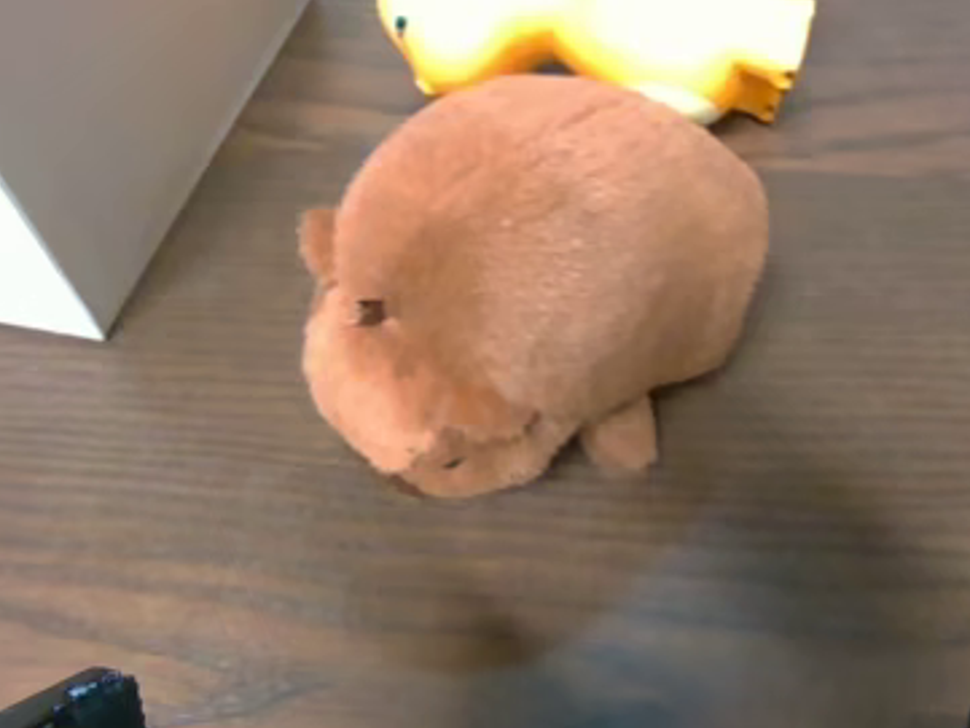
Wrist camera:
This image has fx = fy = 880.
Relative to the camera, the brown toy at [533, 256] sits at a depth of 17 cm.
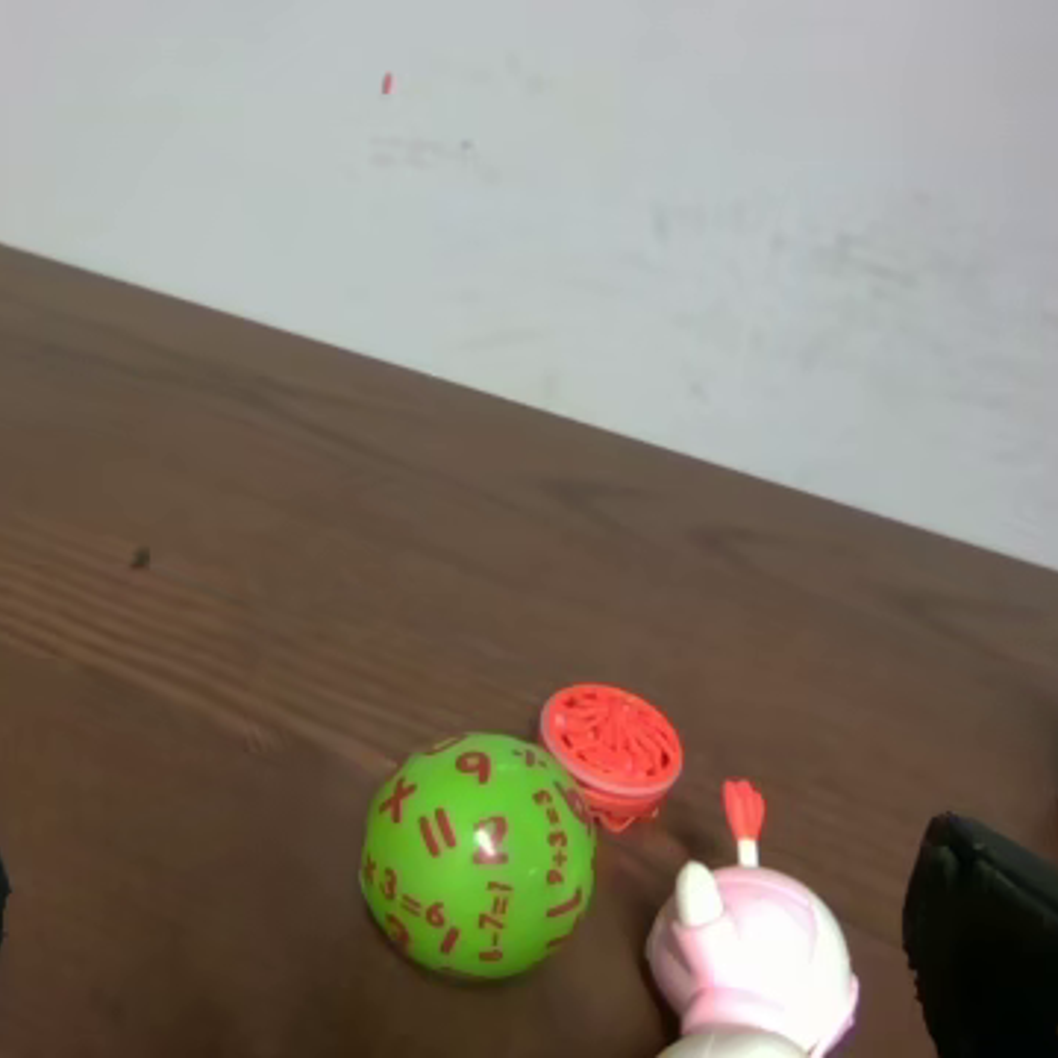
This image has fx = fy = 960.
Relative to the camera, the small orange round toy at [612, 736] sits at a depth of 34 cm.
